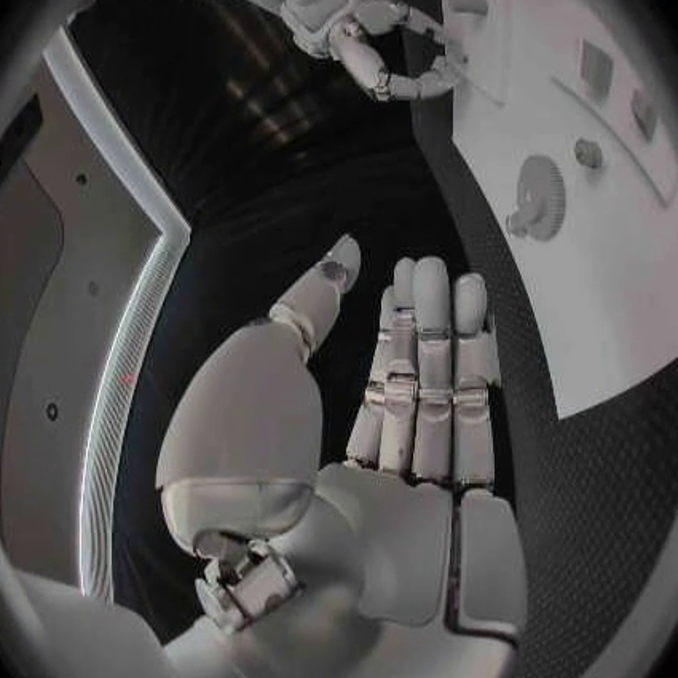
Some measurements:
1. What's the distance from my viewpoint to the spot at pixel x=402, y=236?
~30.5in
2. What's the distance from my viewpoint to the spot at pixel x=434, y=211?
~29.5in
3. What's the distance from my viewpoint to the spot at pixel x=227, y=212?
~50.5in
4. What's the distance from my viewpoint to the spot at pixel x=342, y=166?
~41.2in
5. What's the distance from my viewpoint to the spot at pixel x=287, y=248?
~37.3in
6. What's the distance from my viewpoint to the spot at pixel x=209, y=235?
~49.9in
